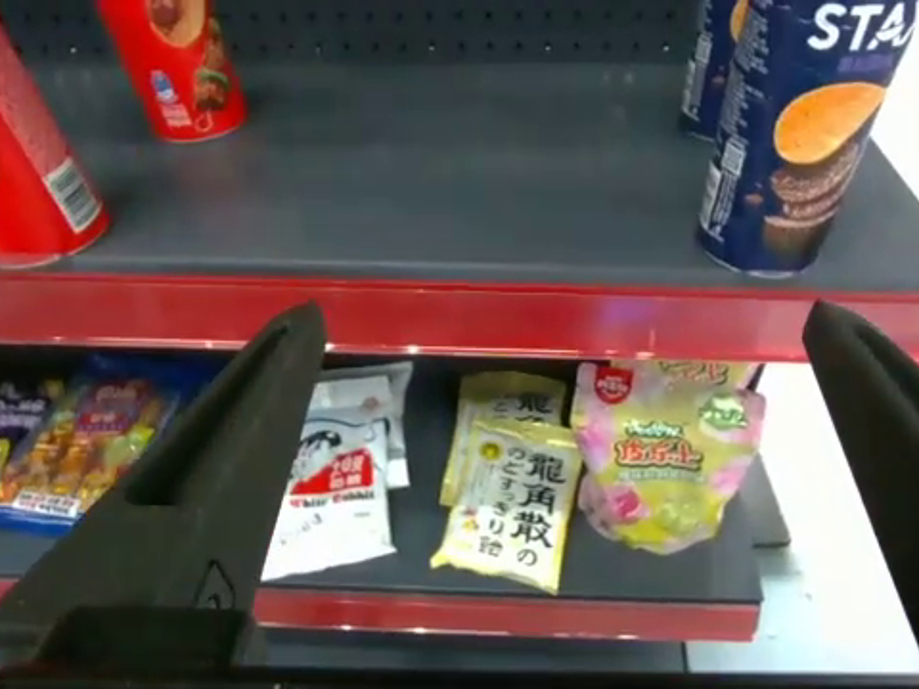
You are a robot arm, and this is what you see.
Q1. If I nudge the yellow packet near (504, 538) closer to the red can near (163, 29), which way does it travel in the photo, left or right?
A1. left

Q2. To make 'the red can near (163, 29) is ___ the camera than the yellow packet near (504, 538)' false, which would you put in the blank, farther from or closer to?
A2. farther from

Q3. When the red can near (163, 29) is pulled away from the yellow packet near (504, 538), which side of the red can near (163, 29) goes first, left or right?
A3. left

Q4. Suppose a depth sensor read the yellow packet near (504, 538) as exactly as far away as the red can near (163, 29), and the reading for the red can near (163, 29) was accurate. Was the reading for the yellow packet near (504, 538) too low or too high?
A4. too low

